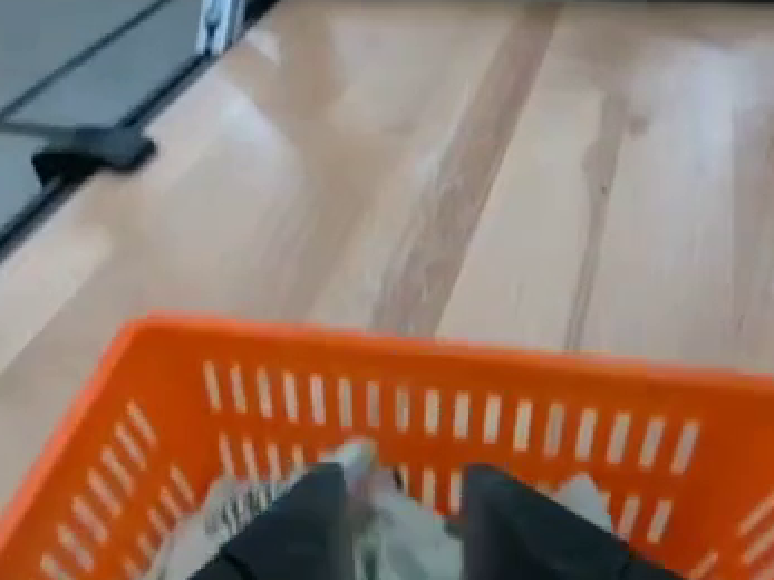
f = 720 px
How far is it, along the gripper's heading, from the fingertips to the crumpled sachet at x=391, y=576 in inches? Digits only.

1.8

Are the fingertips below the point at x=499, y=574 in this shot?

no

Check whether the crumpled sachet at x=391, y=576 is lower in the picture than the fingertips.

yes

